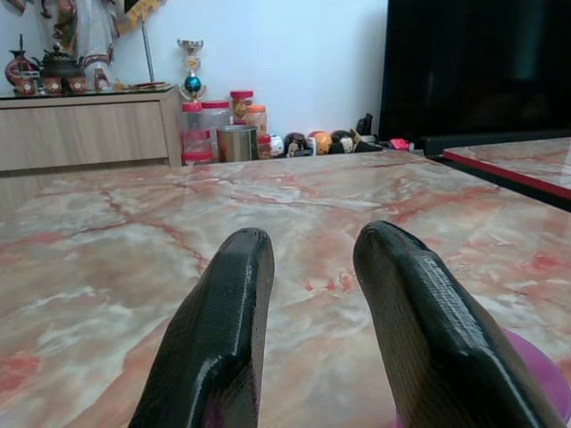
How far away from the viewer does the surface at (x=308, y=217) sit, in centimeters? 55.3
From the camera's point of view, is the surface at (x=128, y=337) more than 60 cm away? No
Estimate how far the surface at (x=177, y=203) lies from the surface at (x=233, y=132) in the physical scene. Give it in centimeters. 63.1
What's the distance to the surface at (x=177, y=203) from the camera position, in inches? 24.6
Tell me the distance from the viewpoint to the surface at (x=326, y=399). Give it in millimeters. 248
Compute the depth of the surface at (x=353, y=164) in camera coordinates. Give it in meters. 0.867
